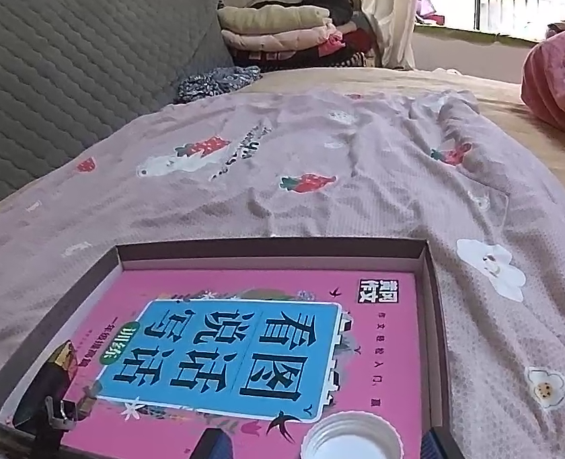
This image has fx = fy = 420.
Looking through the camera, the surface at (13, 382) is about twenty-five centimetres away.
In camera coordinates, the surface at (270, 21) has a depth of one hundred seventy-nine centimetres.
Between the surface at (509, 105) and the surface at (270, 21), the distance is one hundred twenty centimetres.
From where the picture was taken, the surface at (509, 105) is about one hundred three centimetres away.
